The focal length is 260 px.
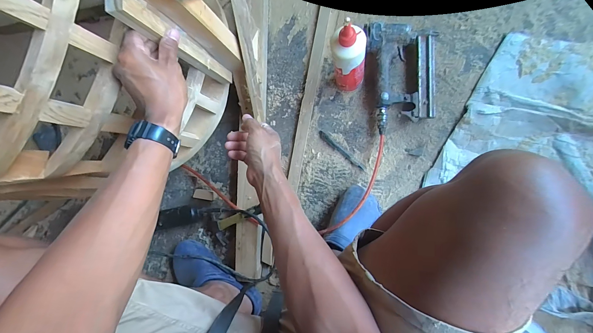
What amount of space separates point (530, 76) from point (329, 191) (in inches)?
20.28

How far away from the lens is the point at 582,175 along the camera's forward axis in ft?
1.820

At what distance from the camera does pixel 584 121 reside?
0.557m

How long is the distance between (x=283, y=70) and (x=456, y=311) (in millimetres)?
615

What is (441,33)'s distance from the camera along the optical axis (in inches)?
24.37

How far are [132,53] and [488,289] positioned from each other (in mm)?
437

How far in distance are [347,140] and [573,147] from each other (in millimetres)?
470

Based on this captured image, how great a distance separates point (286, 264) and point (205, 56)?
371 mm

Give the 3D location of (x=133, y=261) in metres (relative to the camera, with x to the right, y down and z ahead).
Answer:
(-0.165, 0.097, 0.268)

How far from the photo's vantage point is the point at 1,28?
1.324ft

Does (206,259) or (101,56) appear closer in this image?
(101,56)

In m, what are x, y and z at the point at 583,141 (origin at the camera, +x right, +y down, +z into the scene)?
(0.611, -0.054, 0.563)

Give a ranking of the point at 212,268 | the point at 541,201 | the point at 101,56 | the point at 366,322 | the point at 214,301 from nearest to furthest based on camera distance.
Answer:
the point at 541,201
the point at 366,322
the point at 101,56
the point at 214,301
the point at 212,268

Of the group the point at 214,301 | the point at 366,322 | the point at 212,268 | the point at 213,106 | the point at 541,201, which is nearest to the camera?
the point at 541,201

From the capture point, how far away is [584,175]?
55.4 centimetres

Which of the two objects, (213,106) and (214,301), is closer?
(214,301)

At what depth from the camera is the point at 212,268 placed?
62.5 centimetres

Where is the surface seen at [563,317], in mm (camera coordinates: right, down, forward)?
(530, 300, 525)

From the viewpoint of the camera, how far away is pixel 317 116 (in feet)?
2.165

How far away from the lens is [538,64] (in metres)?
0.583

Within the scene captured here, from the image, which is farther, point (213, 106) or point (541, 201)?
point (213, 106)

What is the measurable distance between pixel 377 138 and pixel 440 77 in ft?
0.660

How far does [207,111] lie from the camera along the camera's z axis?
0.565m
